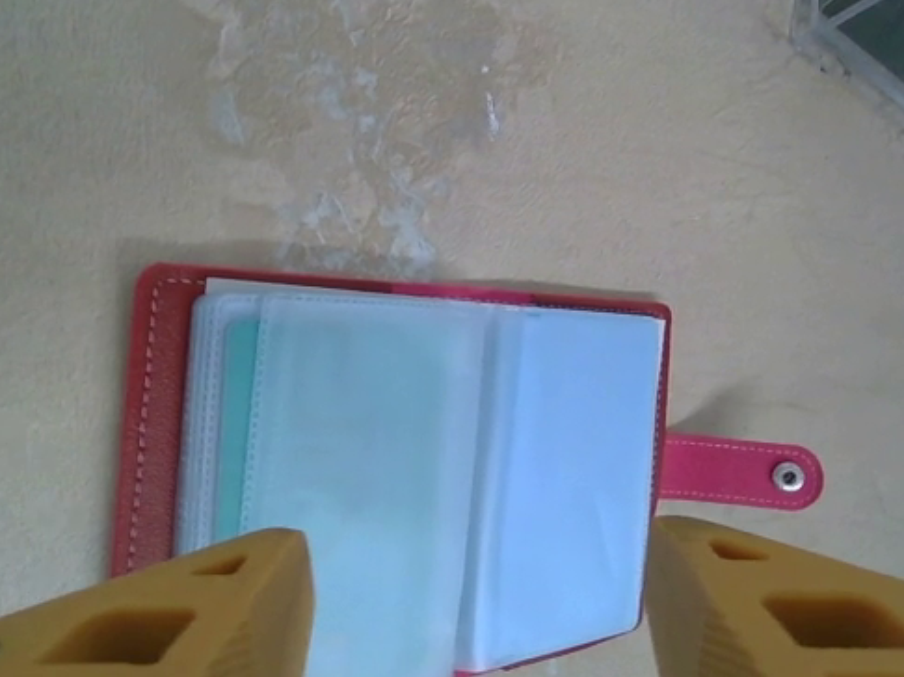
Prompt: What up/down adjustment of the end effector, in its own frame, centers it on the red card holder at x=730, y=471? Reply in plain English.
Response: The gripper should go 8.5 cm down.

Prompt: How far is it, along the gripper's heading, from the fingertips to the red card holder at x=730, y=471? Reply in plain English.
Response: The red card holder is 11.7 cm ahead.

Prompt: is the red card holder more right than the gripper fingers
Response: Yes.

